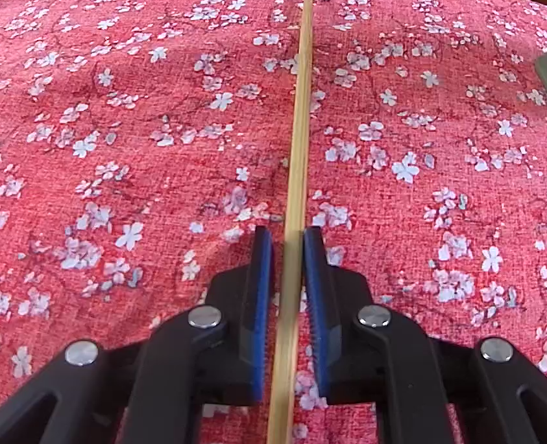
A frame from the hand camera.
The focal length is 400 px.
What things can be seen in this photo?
A thin wooden-looking stick, a red floral cloth, black gripper fingers, and part of a greenish object at the right edge.

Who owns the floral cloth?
I can't tell from the photo who owns it.

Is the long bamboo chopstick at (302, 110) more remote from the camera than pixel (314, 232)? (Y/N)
Y.

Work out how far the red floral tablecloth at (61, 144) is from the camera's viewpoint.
14.9cm.

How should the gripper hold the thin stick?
Gently, to avoid snapping it.

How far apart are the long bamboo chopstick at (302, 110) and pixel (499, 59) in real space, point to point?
12.7cm.

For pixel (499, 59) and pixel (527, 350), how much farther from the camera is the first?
6.9cm.

